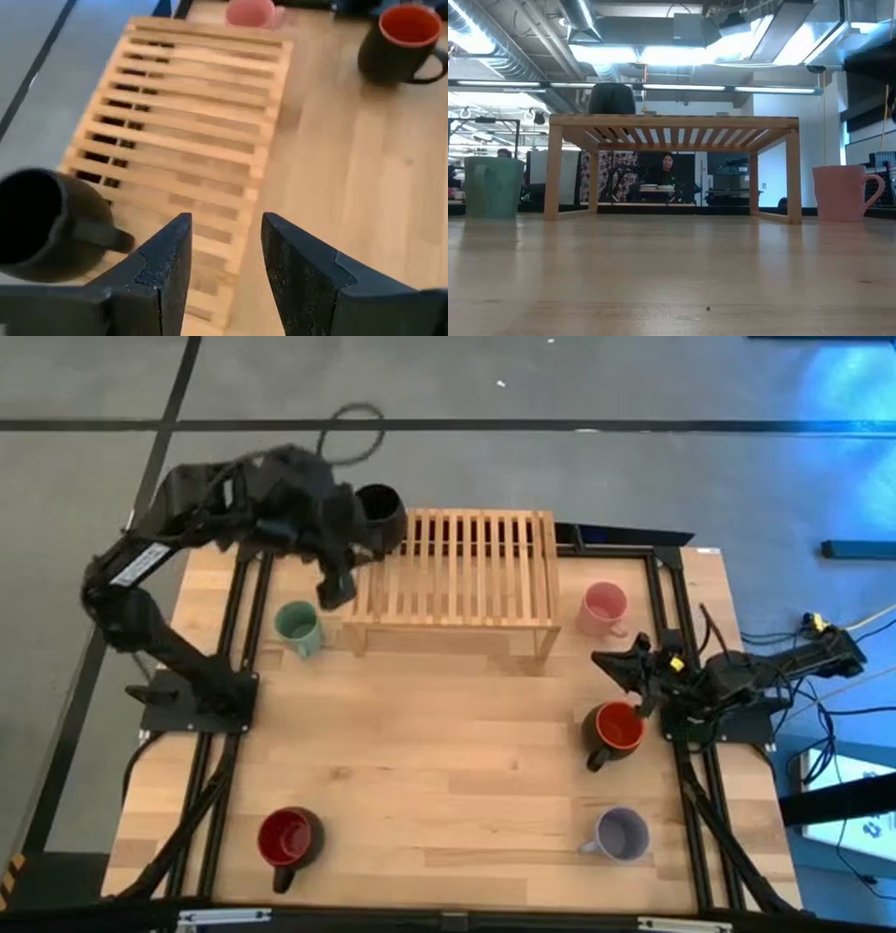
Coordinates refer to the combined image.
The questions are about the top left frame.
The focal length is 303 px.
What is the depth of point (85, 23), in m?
2.015
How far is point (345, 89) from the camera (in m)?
0.562
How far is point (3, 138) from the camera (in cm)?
172.2
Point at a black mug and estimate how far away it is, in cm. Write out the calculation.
Location: (36, 224)
Endpoints: (18, 170), (71, 278)
Span in pixels = sqrt((71 - 18)^2 + (278 - 170)^2) = 120 px
Real span: about 10.9 cm
Depth = focal length * real span / span in pixels = 303 * 10.9 / 120 = 27.5 cm
